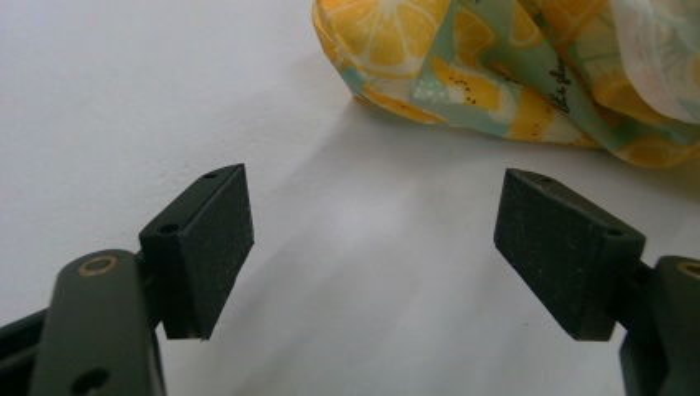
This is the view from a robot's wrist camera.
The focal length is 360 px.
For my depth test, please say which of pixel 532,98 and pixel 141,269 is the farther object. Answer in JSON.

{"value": "pixel 532,98"}

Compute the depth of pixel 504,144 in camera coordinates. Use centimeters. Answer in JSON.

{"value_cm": 15.0}

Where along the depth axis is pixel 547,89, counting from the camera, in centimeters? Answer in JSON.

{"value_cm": 13.2}

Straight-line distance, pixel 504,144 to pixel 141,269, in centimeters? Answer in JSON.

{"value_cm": 13.8}

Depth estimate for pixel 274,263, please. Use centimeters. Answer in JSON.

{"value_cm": 12.5}

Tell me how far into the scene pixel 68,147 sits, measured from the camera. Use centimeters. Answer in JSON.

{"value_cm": 14.5}

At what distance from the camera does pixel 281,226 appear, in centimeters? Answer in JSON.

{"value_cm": 13.1}

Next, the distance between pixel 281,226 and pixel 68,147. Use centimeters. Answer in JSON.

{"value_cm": 9.6}

